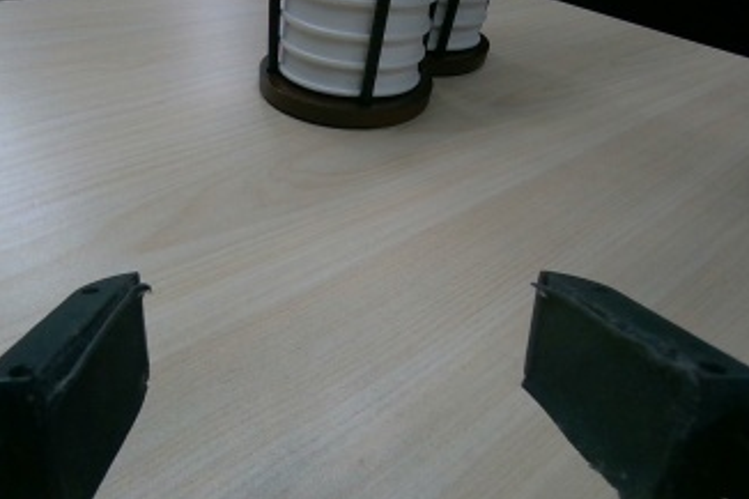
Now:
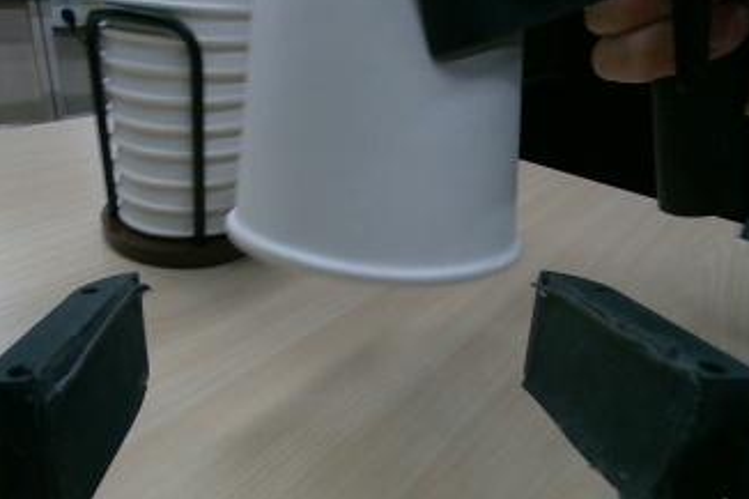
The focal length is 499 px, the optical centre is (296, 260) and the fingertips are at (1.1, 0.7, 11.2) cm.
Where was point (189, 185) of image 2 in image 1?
[365, 38]
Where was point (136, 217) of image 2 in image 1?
[299, 71]
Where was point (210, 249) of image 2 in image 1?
[376, 110]
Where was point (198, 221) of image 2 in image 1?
[368, 80]
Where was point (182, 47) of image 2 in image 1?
out of view
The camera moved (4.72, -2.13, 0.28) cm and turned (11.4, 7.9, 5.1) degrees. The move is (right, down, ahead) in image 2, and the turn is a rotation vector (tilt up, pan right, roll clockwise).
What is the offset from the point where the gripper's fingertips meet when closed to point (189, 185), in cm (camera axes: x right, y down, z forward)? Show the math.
Match in image 1: (365, 38)
Lens distortion: small
With the camera's turn undone = (365, 38) rotated by (-11.4, -7.9, -5.1) degrees = (279, 148)
Parallax in x = 279 − 189 = 90 px
Pixels from centre = 279 − 296 = -17 px
Depth = (focal length × move right − pixels from centre × move ahead) / parallax = (499 × 4.72 − (-17) × 0.28) / 90 = (2355.28 − (-4.76)) / 90 = 2360.04 / 90 = 26.2 cm
Right of the camera = (x − centre x) × depth / focal length = (189 − 296) × 26.2 / 499 = -5.6 cm
Down from the camera = (y − centre y) × depth / focal length = (185 − 260) × 26.2 / 499 = -3.9 cm
Offset = (right, down, depth) − fingertips = (-5.6, -3.9, 26.2) − (1.1, 0.7, 11.2) = (-6.7, -4.6, 15.0) cm
Would the fingertips close on that exact spot? no
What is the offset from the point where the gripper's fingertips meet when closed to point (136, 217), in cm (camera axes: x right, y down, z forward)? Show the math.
Match in image 1: (299, 71)
Lens distortion: small
With the camera's turn undone = (299, 71) rotated by (-11.4, -7.9, -5.1) degrees = (219, 180)
Parallax in x = 219 − 136 = 83 px
Pixels from centre = 219 − 296 = -77 px
Depth = (focal length × move right − pixels from centre × move ahead) / parallax = (499 × 4.72 − (-77) × 0.28) / 83 = (2355.28 − (-21.56)) / 83 = 2376.84 / 83 = 28.6 cm
Right of the camera = (x − centre x) × depth / focal length = (136 − 296) × 28.6 / 499 = -9.2 cm
Down from the camera = (y − centre y) × depth / focal length = (217 − 260) × 28.6 / 499 = -2.5 cm
Offset = (right, down, depth) − fingertips = (-9.2, -2.5, 28.6) − (1.1, 0.7, 11.2) = (-10.3, -3.2, 17.4) cm
Would the fingertips close on that exact spot? no
